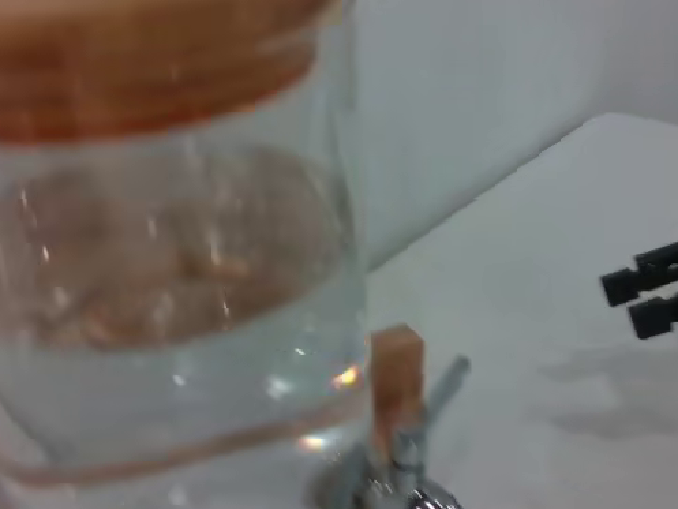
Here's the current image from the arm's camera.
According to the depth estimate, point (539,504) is 45.1 centimetres from the camera.
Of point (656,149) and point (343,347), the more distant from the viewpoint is point (656,149).
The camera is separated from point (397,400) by 35.8 centimetres.
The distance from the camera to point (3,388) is 26.8 centimetres.
